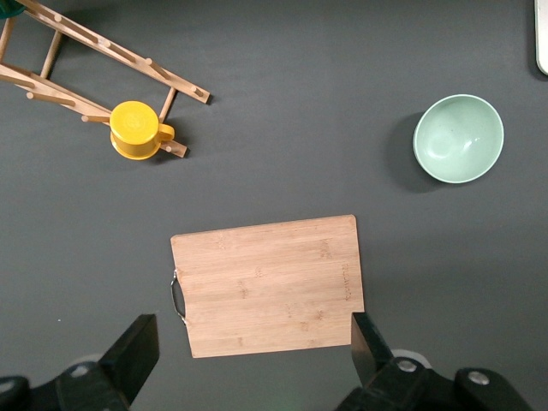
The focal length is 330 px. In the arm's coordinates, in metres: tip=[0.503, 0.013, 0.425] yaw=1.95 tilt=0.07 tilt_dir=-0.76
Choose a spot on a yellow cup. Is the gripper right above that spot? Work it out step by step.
Yellow cup: at (138, 133)
Spot straight below the gripper: (286, 215)
Offset right in the picture: about -0.209 m
Offset up in the picture: about 0.137 m
Picture right, in the arm's axes = (cos(yaw), sin(yaw)) = (cos(1.95), sin(1.95)) = (-0.370, 0.929)
Picture up, in the arm's axes = (-sin(yaw), cos(yaw)) = (-0.929, -0.370)
Move = offset right * picture right + offset up * picture up = -0.209 * (-0.370, 0.929) + 0.137 * (-0.929, -0.370) = (-0.050, -0.245) m
New position = tip + move = (0.503, 0.013) + (-0.050, -0.245) = (0.453, -0.232) m
Length of the move = sqrt((-0.050)^2 + (-0.245)^2) = 0.250 m
Lined up (within 0.02 m)? 0.250 >= 0.02, so no
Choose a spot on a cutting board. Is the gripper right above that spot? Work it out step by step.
Cutting board: at (269, 287)
Spot straight below the gripper: (286, 215)
Offset right in the picture: about -0.034 m
Offset up in the picture: about -0.129 m
Picture right, in the arm's axes = (cos(yaw), sin(yaw)) = (cos(1.95), sin(1.95)) = (-0.370, 0.929)
Picture up, in the arm's axes = (-sin(yaw), cos(yaw)) = (-0.929, -0.370)
Move = offset right * picture right + offset up * picture up = -0.034 * (-0.370, 0.929) + (-0.129) * (-0.929, -0.370) = (0.132, 0.016) m
New position = tip + move = (0.503, 0.013) + (0.132, 0.016) = (0.635, 0.029) m
Length of the move = sqrt(0.132^2 + 0.016^2) = 0.133 m
Lined up (within 0.02 m)? 0.133 >= 0.02, so no
